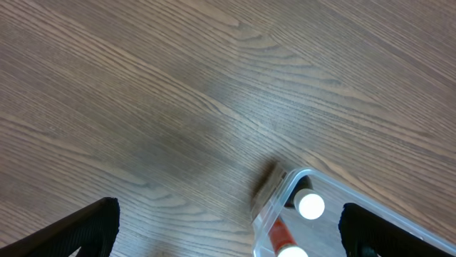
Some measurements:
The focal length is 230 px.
Query: With depth held fixed, what translation aligns the gripper with the container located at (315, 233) (inches)?
Result: right by 5.7in, down by 9.9in
